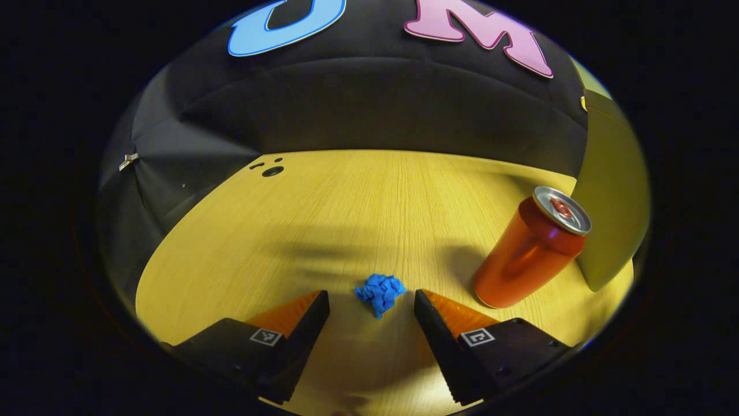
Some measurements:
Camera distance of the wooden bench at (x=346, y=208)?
9.5 in
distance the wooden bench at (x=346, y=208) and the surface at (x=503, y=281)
8.0 in
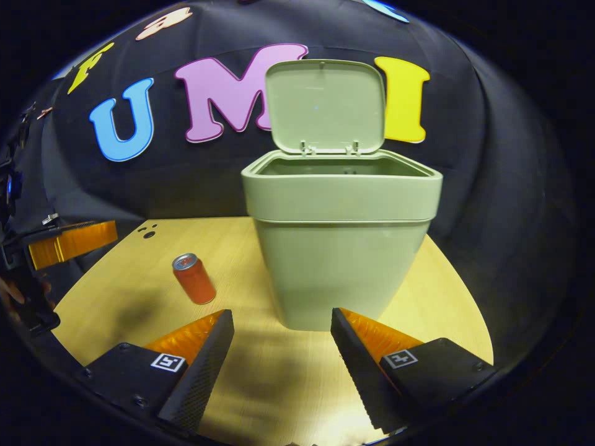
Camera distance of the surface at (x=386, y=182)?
3.4 in
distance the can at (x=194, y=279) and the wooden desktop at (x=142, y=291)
5.9 in
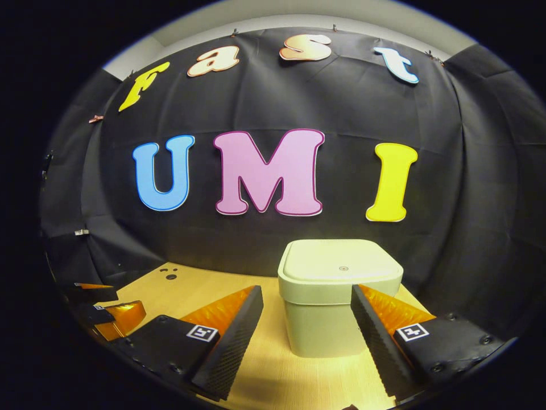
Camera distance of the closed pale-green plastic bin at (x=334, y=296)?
9.2 in
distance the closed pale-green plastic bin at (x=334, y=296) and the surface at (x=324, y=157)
18.1 in
